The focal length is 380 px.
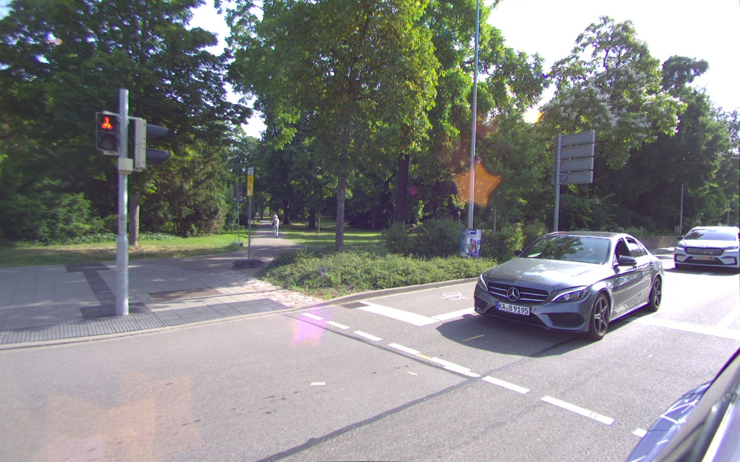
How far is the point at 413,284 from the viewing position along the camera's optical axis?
894 centimetres

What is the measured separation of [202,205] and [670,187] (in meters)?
36.1

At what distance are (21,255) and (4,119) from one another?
289 inches

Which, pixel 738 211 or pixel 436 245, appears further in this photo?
pixel 738 211

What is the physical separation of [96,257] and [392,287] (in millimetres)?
10837

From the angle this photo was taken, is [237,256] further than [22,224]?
No

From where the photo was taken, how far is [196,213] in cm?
2366

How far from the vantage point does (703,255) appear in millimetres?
13552

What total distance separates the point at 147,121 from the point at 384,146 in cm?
683

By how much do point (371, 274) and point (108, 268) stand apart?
288 inches

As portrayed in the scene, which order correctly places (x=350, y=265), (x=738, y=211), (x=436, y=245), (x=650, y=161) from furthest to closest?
1. (x=738, y=211)
2. (x=650, y=161)
3. (x=436, y=245)
4. (x=350, y=265)

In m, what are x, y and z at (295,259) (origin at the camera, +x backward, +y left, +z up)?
(-10.39, 1.90, -0.86)

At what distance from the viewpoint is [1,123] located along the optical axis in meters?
16.8

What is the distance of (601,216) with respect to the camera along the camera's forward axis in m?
21.4

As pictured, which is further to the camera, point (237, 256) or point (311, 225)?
point (311, 225)

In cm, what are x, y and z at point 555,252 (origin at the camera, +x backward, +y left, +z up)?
(-741, -369, -49)

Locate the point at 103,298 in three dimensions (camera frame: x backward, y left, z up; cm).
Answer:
(-711, 485, -128)

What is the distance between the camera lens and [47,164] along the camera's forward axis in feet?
46.0

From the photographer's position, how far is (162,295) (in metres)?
7.58

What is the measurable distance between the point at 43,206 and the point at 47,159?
2985 millimetres

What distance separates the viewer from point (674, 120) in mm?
18930

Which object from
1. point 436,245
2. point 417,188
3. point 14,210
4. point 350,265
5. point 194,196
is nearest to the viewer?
point 350,265

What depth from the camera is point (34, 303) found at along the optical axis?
655 cm
